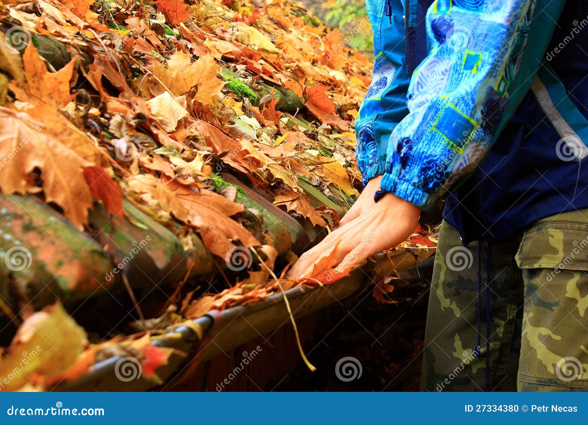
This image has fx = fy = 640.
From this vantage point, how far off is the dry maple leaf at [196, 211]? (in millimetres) 753 millimetres
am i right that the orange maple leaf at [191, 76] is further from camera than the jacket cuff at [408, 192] yes
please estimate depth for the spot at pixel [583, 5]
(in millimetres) 791 millimetres
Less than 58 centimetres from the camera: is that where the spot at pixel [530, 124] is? no
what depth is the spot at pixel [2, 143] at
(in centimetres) 63.1 centimetres
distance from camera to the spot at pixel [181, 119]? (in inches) 35.5 inches
